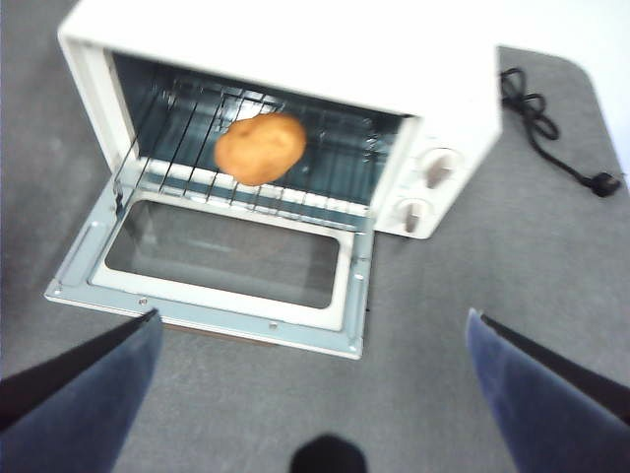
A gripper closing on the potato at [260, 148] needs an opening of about 6.2 cm.
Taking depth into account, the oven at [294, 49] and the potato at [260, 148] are 8.9 cm apart.
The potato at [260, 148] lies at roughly 40.5 cm from the camera.
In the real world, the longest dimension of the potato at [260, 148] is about 9.0 cm.
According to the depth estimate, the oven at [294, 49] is 36.7 cm from the camera.
